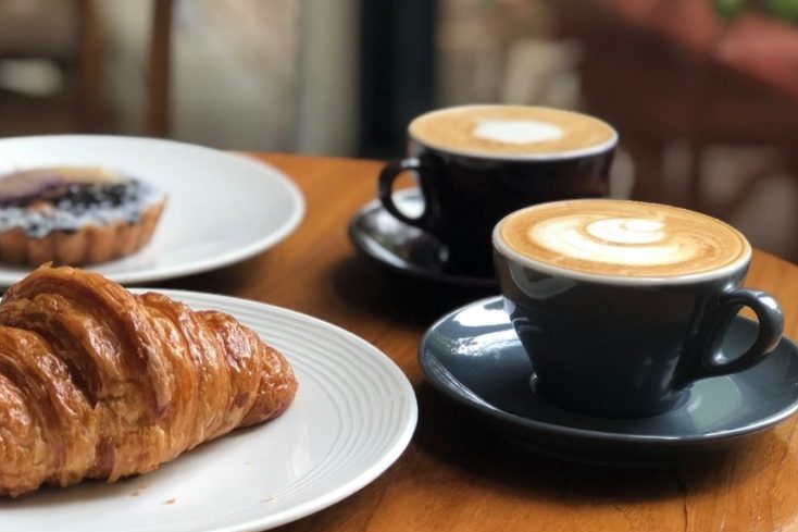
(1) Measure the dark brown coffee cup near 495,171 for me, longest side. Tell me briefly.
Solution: Approximately 10.7 cm.
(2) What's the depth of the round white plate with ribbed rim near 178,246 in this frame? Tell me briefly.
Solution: Maybe 94.3 cm.
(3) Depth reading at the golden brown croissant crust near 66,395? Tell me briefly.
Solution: It's about 67.5 cm away.
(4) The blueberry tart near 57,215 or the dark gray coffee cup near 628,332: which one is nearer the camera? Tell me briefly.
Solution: Going with the dark gray coffee cup.
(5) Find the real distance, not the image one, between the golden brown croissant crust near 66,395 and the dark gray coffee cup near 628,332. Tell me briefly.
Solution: Looks like 20.2 cm.
